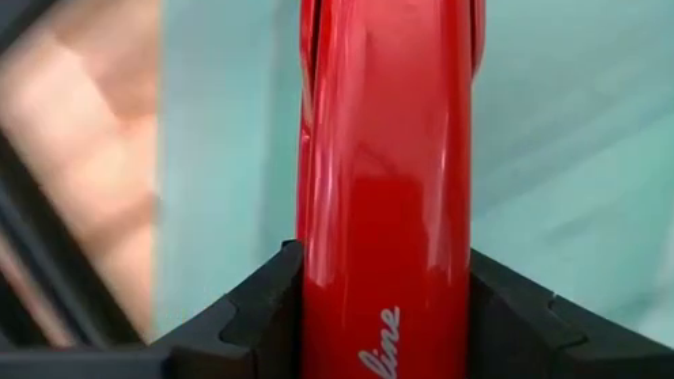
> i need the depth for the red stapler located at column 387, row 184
8 cm
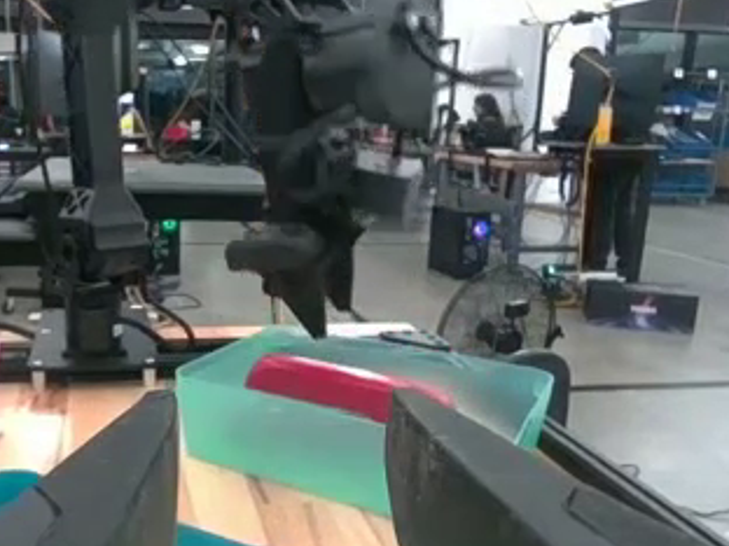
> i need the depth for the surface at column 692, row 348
397 cm
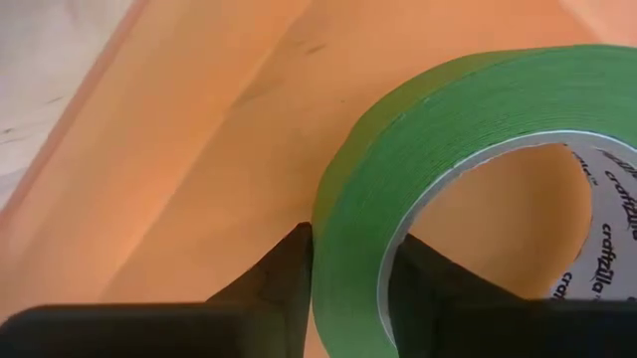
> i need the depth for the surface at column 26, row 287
12 cm
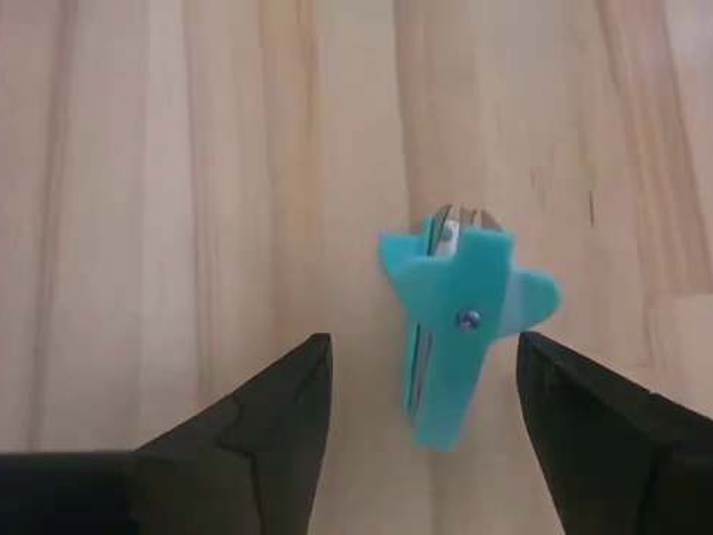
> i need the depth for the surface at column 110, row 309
12 cm
